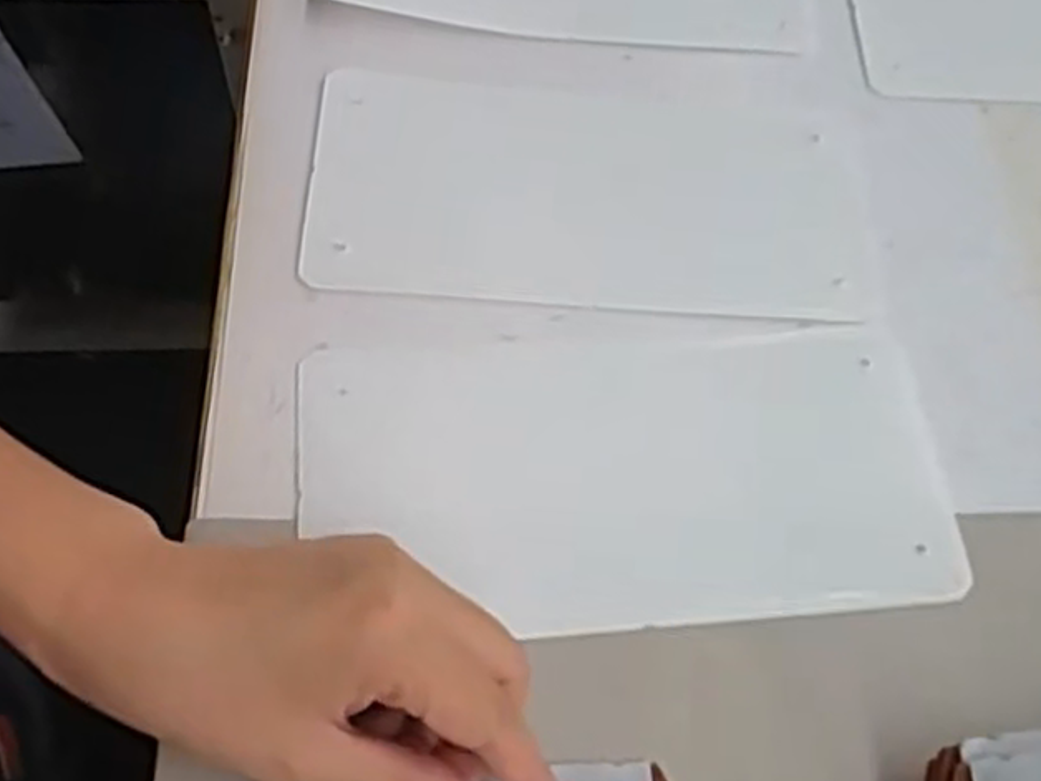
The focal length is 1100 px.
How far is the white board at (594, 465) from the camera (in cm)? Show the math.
Opposite edges: (297, 500), (943, 474)
Real size ~ 23.6 cm
Size in the image = sqrt((943 - 297)**2 + (500 - 474)**2) = 647 px
Depth = focal length * real size / size in the image = 1100 * 23.6 / 647 = 40.1 cm
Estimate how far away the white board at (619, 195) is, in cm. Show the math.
Opposite edges: (307, 177), (866, 217)
Real size ~ 23.7 cm
Size in the image = sqrt((866 - 307)**2 + (217 - 177)**2) = 560 px
Depth = focal length * real size / size in the image = 1100 * 23.7 / 560 = 46.6 cm
